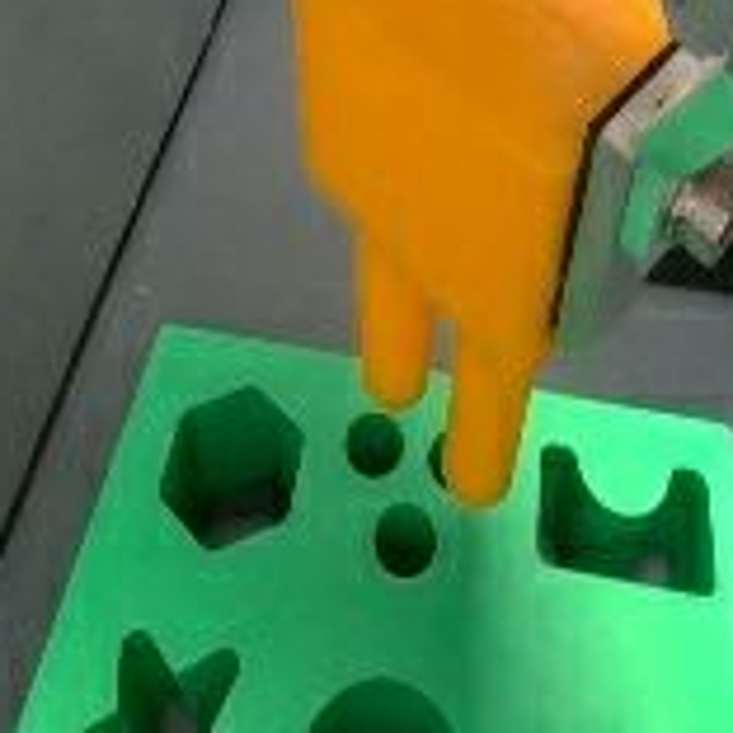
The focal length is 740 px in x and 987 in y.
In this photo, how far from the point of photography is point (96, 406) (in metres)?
0.348

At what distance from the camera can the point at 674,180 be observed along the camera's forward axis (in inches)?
3.91

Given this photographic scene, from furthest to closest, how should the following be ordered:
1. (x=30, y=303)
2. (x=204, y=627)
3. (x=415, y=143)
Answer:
(x=30, y=303)
(x=204, y=627)
(x=415, y=143)

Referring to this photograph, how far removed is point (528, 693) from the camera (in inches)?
9.14

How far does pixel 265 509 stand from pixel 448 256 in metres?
0.204

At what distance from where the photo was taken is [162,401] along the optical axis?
28.7cm

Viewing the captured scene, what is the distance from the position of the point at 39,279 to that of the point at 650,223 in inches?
12.30

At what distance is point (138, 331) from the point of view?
1.207 ft

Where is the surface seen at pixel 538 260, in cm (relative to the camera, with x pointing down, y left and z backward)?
(-1.3, -2.7, -11.6)

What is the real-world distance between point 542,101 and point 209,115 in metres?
0.367

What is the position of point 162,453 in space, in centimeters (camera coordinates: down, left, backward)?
(2.4, 7.5, -27.6)

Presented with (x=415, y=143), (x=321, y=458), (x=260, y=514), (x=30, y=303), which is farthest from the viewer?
(x=30, y=303)

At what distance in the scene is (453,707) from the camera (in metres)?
0.231

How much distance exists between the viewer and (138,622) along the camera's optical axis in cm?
24.6

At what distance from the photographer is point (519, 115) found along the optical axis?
0.109 meters

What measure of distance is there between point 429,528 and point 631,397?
0.442 feet

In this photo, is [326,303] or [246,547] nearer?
[246,547]

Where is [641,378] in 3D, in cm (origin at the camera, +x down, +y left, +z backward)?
(0.4, -13.3, -34.9)

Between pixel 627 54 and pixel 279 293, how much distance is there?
10.86 inches

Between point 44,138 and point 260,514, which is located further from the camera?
point 44,138

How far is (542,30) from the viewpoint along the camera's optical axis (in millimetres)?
118

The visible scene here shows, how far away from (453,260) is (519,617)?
0.140 meters
